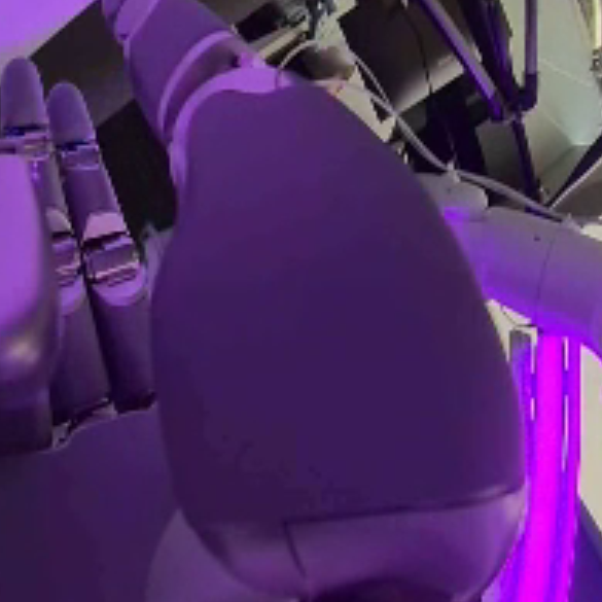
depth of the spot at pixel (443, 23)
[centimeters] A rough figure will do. 59
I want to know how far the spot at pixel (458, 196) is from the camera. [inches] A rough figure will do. 20
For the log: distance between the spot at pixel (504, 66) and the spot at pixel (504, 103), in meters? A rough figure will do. 0.05
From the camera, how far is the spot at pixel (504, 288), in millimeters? 464
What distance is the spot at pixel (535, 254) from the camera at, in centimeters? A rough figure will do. 43
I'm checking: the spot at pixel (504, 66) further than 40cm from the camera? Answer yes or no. Yes.
